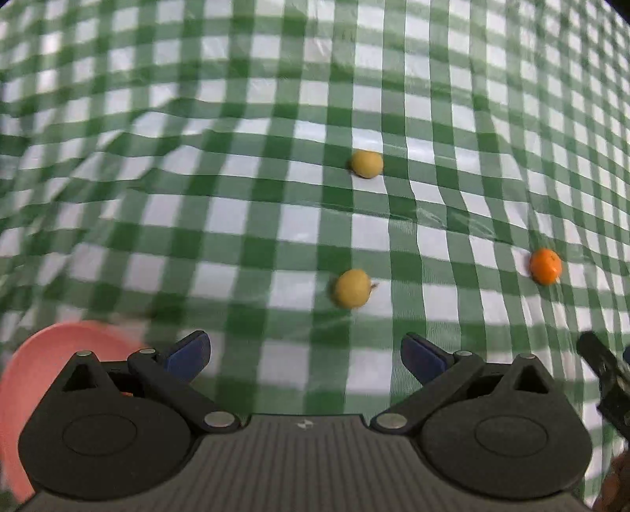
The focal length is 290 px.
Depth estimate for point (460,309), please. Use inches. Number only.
8.6
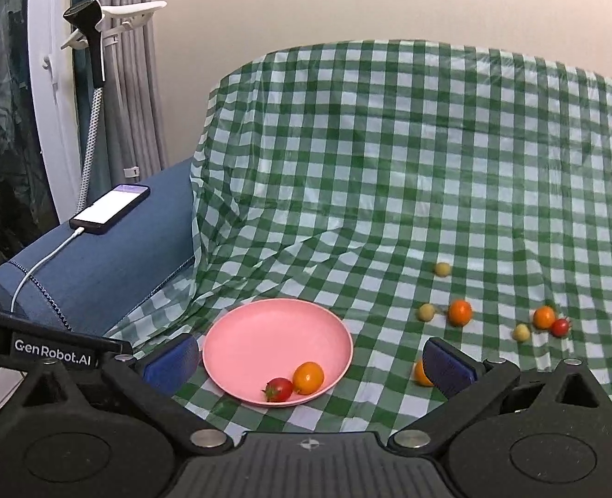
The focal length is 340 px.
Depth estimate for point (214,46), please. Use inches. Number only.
37.4
